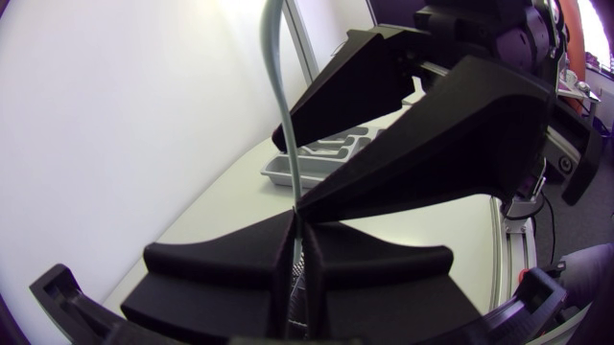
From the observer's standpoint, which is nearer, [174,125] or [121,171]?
[121,171]

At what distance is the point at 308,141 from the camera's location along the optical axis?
4.30 inches

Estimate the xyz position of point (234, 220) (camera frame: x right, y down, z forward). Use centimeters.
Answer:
(-17.7, 18.0, 57.2)

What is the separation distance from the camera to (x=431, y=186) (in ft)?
0.205

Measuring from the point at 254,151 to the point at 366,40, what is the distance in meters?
0.836

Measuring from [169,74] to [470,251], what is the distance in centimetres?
95.7

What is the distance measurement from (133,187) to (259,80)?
72.8cm

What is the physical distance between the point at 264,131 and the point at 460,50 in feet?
3.319

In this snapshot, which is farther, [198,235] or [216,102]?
[216,102]

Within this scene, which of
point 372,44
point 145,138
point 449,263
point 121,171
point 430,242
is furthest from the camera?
point 145,138

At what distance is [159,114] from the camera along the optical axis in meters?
0.609

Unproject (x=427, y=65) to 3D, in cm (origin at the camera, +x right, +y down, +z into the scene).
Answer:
(6.3, -4.4, 8.5)

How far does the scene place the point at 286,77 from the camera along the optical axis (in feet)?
3.761

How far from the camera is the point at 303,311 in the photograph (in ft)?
0.820

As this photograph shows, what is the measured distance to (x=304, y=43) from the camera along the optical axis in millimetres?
849

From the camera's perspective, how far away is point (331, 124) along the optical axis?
10.9cm

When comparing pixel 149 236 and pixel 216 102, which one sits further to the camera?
pixel 216 102

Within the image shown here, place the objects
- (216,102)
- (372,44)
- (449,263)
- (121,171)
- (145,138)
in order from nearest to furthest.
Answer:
(449,263), (372,44), (121,171), (145,138), (216,102)

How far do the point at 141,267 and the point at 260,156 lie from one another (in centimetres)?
60.8

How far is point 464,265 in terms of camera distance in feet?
0.872

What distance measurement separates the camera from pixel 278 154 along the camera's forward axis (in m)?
0.684

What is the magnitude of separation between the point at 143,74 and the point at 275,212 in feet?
1.990

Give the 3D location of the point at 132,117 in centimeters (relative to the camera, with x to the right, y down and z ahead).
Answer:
(-51.6, -12.2, 53.0)
